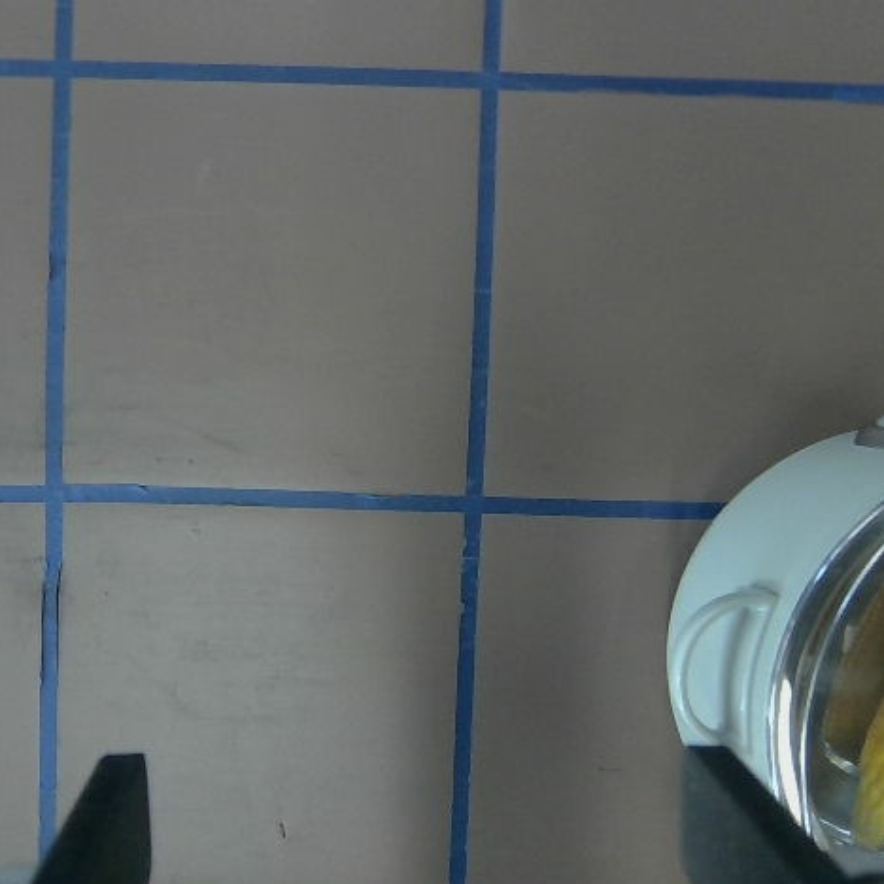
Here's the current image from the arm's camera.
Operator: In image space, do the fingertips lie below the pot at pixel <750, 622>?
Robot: yes
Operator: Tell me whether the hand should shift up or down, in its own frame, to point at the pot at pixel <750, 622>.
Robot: down
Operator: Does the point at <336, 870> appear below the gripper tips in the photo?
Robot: yes
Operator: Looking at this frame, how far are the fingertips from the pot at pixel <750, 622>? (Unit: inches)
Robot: 11.2 in
